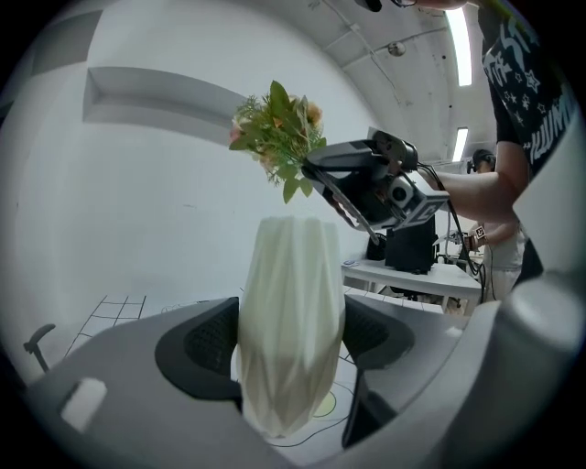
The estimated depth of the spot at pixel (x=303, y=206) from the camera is 32.5 inches.
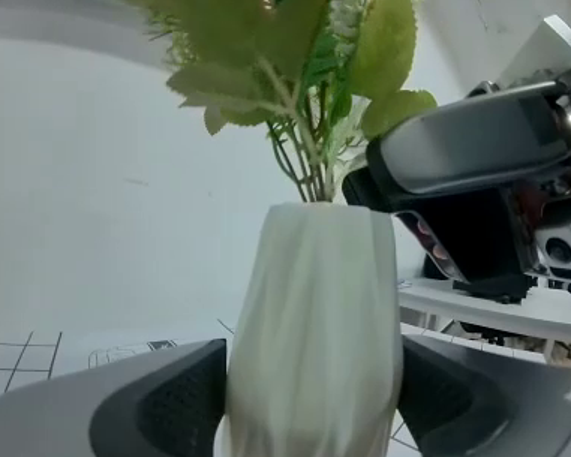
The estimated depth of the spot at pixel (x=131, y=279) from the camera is 18.2 inches.
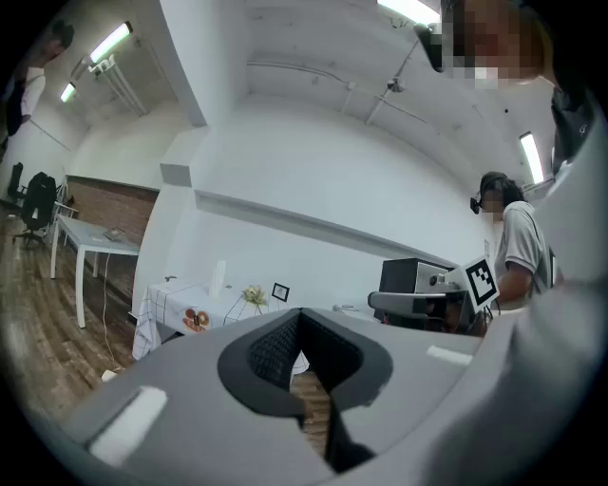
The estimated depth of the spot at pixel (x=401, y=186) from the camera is 57.1 inches.
